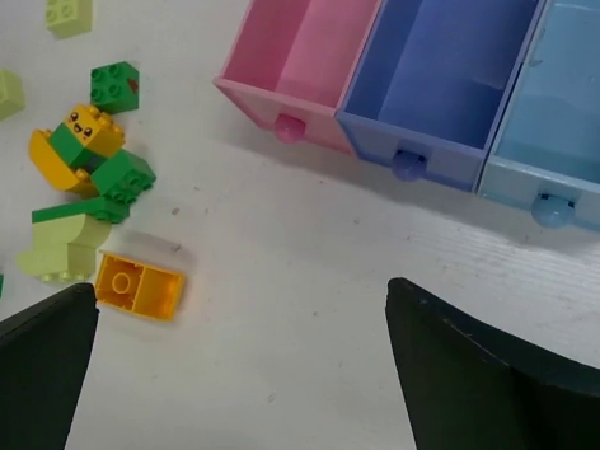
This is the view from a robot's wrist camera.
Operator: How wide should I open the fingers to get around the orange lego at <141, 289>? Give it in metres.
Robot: 0.032 metres
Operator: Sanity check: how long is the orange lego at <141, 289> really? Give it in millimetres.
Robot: 53 millimetres
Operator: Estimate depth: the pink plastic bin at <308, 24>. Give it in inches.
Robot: 13.6 inches
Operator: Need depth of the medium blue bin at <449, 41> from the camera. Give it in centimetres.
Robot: 31.1 centimetres
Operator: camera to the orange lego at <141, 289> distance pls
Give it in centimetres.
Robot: 31.4 centimetres
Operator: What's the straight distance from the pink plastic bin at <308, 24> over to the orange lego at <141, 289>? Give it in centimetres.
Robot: 21.0 centimetres
